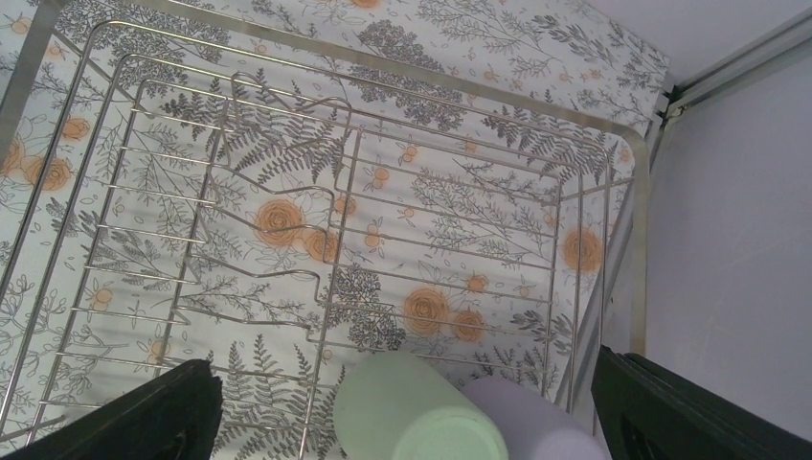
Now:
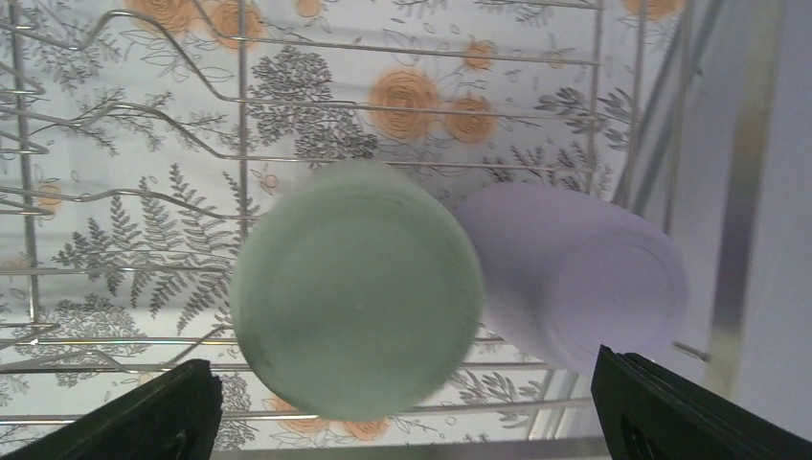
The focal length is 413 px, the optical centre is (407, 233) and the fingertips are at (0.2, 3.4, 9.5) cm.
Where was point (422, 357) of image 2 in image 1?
out of view
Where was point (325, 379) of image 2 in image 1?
out of view
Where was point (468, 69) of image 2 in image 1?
[469, 291]
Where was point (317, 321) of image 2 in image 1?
out of view
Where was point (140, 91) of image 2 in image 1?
[248, 280]
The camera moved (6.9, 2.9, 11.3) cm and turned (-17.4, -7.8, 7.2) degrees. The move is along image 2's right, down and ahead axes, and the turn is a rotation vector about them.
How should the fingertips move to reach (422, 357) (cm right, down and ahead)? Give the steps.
Match in image 1: out of view, so can't triangulate
Depth ≈ 9.9 cm
Right of the camera = (x - centre x) * depth / focal length = (422 - 407) * 9.9 / 413 = 0.4 cm
Down from the camera = (y - centre y) * depth / focal length = (357 - 233) * 9.9 / 413 = 3.0 cm
From the fingertips = (right, down, depth) - fingertips = (0.4, 3.0, 9.9) - (0.2, 3.4, 9.5) = (0.2, -0.4, 0.4) cm
Would closing now pinch that exact spot? maybe
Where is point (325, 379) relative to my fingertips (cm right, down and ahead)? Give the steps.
Match in image 1: out of view, so can't triangulate
Depth ≈ 9.8 cm
Right of the camera = (x - centre x) * depth / focal length = (325 - 407) * 9.8 / 413 = -1.9 cm
Down from the camera = (y - centre y) * depth / focal length = (379 - 233) * 9.8 / 413 = 3.5 cm
From the fingertips = (right, down, depth) - fingertips = (-1.9, 3.5, 9.8) - (0.2, 3.4, 9.5) = (-2.1, 0.1, 0.3) cm
Would closing now pinch that exact spot? maybe
